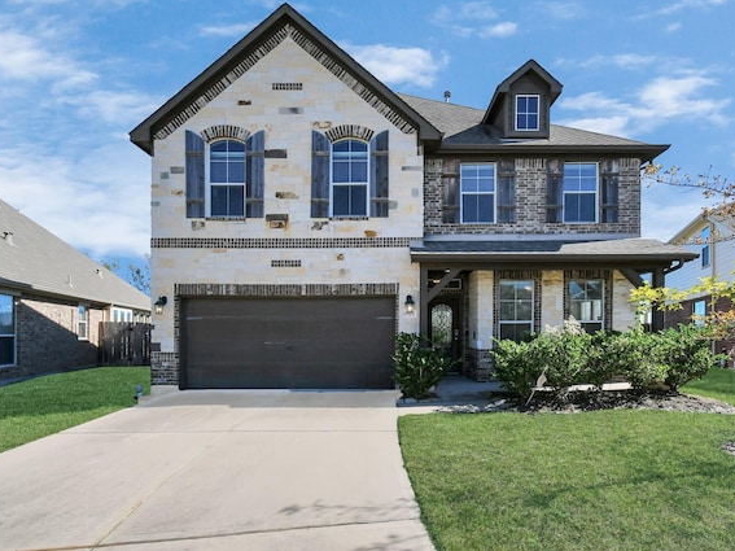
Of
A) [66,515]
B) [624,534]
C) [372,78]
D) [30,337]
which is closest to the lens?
[624,534]

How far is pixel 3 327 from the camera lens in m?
15.5

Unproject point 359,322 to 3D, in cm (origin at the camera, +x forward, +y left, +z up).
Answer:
(1250, 18, -108)

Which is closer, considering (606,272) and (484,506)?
(484,506)

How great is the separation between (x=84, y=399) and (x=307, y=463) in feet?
23.5

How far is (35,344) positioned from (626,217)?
17421mm

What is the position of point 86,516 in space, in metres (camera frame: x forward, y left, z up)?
(5.03, 2.59, -2.22)

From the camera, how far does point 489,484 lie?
5398 millimetres

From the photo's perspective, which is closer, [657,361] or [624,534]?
[624,534]

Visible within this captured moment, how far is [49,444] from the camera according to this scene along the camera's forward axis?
775 centimetres

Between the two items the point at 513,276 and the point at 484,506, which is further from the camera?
the point at 513,276

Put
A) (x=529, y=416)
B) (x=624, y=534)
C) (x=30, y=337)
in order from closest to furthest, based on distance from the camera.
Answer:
(x=624, y=534), (x=529, y=416), (x=30, y=337)

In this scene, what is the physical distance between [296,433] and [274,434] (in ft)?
1.07

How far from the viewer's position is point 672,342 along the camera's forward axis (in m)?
10.1

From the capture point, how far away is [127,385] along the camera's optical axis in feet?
45.6

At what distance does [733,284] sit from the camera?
595cm

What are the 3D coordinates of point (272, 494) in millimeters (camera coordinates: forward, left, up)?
(5455, 949, -2199)

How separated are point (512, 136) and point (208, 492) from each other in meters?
11.3

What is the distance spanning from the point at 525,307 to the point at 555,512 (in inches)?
347

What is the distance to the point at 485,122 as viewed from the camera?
49.5 ft

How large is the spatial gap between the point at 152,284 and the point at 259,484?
7.83 metres

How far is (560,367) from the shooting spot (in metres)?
9.49

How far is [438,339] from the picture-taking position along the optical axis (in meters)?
14.6
